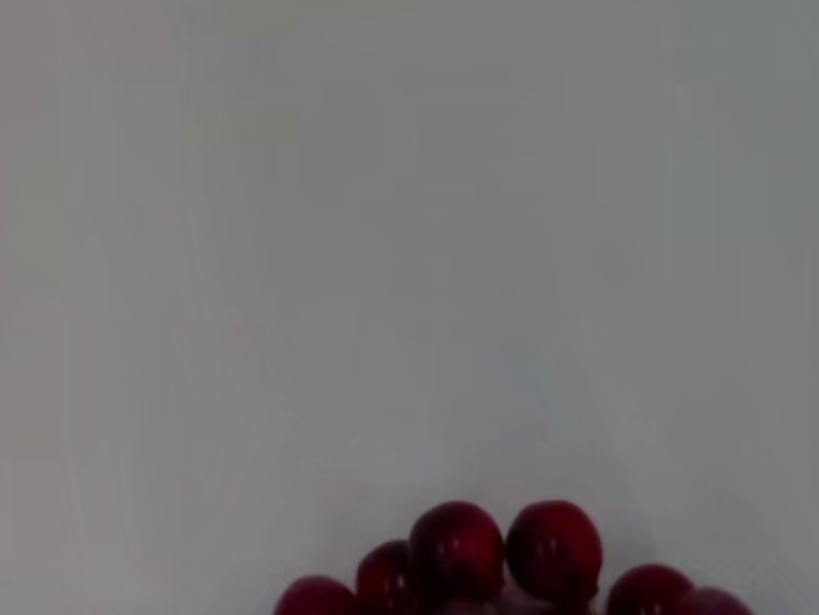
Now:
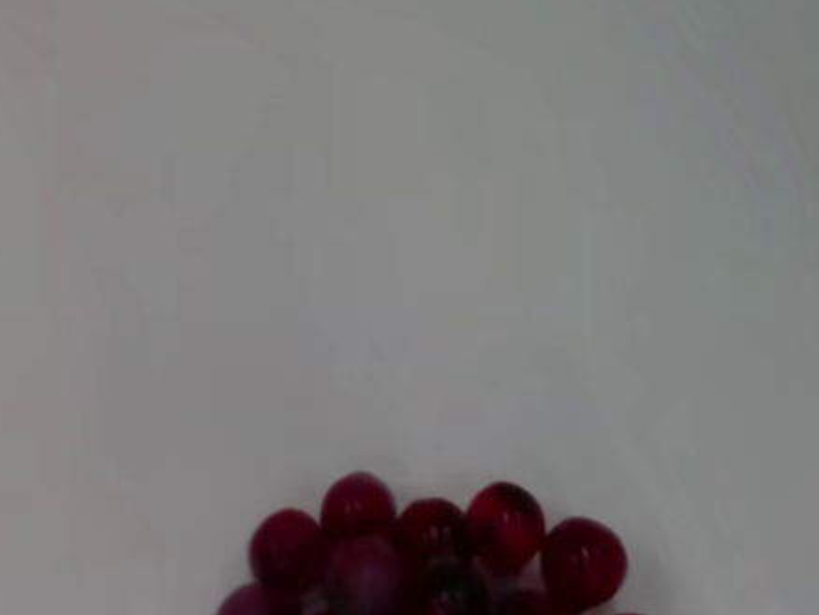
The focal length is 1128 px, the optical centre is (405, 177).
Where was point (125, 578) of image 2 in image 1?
[312, 393]
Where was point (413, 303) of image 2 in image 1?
[613, 132]
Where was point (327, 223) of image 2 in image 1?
[520, 43]
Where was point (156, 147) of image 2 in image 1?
out of view
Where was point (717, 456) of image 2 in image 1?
out of view
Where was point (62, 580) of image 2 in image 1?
[249, 391]
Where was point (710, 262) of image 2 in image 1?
out of view
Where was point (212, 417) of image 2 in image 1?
[398, 239]
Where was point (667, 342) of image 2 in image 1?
out of view
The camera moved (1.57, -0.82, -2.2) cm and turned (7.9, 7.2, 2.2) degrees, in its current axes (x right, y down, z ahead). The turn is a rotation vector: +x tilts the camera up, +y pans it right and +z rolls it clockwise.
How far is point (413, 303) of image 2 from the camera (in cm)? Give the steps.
In image 1: (613, 132)
Lens distortion: small
With the camera's turn undone = (613, 132) rotated by (-7.9, -7.2, -2.2) degrees = (470, 282)
Shift in x = 470 - 413 = 57 px
Pixels from centre = 470 - 405 = 65 px
Depth = (focal length * move right - pixels from centre * move ahead) / shift = (1128 * 1.57 - 65 * (-2.2)) / 57 = (1770.96 - (-143)) / 57 = 1913.96 / 57 = 33.6 cm
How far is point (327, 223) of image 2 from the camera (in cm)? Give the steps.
In image 1: (520, 43)
Lens distortion: small
With the camera's turn undone = (520, 43) rotated by (-7.9, -7.2, -2.2) degrees = (375, 198)
Shift in x = 375 - 327 = 48 px
Pixels from centre = 375 - 405 = -30 px
Depth = (focal length * move right - pixels from centre * move ahead) / shift = (1128 * 1.57 - (-30) * (-2.2)) / 48 = (1770.96 - 66) / 48 = 1704.96 / 48 = 35.5 cm
